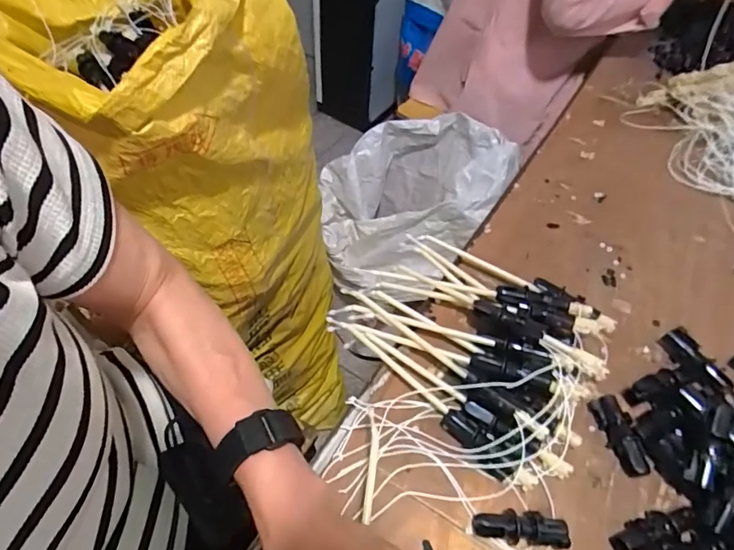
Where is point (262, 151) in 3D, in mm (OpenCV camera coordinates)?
(-114, -133, 513)

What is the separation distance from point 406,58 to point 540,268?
3.425ft

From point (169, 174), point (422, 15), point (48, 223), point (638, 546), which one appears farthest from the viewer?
point (422, 15)

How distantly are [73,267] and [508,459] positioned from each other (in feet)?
1.127

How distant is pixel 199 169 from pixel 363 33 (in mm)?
1037

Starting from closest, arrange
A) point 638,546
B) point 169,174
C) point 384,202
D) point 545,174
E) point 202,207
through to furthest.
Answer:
point 638,546 < point 169,174 < point 202,207 < point 545,174 < point 384,202

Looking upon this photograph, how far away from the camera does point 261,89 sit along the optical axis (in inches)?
17.99

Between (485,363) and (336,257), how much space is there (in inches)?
23.53

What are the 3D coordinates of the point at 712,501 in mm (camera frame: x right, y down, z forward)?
(253, 167, 365)

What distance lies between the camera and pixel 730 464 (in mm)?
377

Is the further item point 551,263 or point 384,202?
point 384,202

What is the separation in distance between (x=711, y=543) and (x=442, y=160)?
74.3 cm

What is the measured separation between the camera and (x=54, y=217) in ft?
0.735

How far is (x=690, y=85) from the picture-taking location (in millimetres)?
679

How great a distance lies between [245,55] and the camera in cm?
41.9

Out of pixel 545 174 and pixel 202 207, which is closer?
pixel 202 207

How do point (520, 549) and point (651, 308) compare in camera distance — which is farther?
point (651, 308)

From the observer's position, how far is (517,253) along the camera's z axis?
0.551 meters

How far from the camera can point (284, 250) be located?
67.7cm

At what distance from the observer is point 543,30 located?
809 mm

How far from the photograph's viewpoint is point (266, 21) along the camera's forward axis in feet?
1.457

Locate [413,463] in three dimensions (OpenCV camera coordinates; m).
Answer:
(0.038, 0.157, 0.397)

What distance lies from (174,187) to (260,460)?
0.979ft
